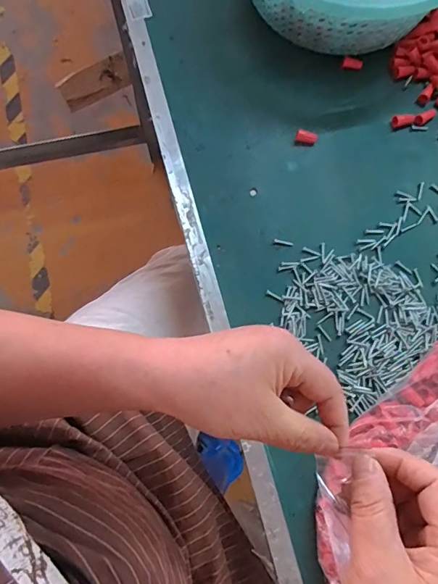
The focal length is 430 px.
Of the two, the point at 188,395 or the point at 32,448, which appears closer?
the point at 188,395

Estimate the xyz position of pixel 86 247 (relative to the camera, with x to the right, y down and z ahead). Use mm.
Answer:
(-383, -129, 1232)

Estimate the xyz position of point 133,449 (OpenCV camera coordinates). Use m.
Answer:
(-0.080, 0.146, 0.395)

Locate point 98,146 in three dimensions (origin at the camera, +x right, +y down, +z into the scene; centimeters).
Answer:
(-32.9, -40.0, 116.7)

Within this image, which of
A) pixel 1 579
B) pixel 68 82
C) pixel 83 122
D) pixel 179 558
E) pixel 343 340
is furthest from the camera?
pixel 83 122

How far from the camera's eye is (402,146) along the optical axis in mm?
467

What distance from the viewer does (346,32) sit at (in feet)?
1.429

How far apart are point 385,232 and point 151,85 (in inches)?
11.93

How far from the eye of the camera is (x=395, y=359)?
413mm

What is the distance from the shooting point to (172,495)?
0.393 m

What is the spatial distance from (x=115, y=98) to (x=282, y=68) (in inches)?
37.81

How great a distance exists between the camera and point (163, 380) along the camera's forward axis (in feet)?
0.760

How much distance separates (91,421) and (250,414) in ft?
0.674

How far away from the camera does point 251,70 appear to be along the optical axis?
1.595 ft

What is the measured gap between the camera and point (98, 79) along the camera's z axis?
1133mm

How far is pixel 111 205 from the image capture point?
1.213 m

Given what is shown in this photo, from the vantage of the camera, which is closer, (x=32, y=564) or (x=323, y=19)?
(x=32, y=564)

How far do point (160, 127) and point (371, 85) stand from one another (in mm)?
242

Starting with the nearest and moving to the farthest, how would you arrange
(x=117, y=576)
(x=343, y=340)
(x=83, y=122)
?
(x=117, y=576), (x=343, y=340), (x=83, y=122)

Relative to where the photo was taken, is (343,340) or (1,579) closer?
(1,579)

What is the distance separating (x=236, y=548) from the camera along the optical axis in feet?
1.415

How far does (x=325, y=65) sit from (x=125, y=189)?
2.662 feet

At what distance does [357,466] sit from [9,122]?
139.3 centimetres
